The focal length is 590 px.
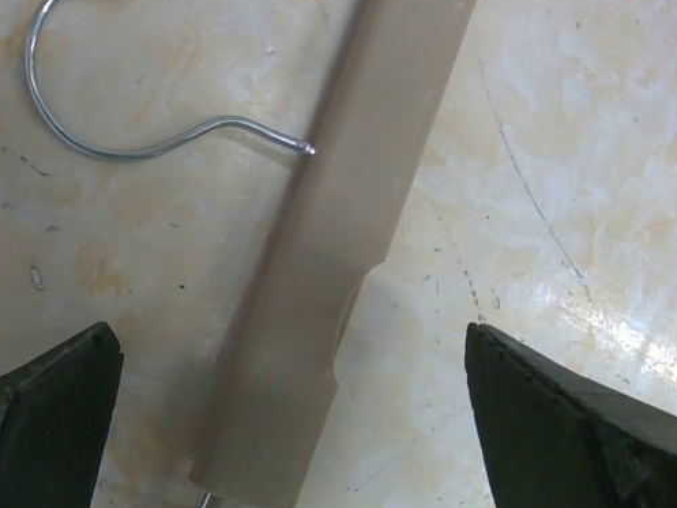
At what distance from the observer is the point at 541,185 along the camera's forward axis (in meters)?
0.201

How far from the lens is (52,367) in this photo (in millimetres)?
107

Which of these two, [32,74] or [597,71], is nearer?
[32,74]

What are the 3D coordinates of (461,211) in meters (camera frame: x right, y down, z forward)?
(0.038, -0.013, 0.189)

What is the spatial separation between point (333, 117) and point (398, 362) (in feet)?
0.248

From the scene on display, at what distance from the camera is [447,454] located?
188mm

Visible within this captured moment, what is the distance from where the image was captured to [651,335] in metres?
0.220

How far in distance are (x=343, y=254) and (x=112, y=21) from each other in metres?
0.087

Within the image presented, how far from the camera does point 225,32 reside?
0.161 meters

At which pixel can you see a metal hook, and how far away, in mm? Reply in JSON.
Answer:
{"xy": [60, 132], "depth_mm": 144}

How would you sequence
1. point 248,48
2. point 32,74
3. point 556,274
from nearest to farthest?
point 32,74, point 248,48, point 556,274

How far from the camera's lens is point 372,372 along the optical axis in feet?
0.585

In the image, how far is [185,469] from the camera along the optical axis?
0.157m

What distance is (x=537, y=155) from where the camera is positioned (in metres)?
0.200

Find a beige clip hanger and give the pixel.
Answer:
(345, 224)

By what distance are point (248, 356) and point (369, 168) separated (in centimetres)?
6.1

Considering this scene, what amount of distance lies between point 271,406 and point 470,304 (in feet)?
0.242

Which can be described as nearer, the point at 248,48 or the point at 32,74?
the point at 32,74

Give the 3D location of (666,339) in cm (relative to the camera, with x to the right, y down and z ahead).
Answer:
(11.9, 3.1, 22.2)
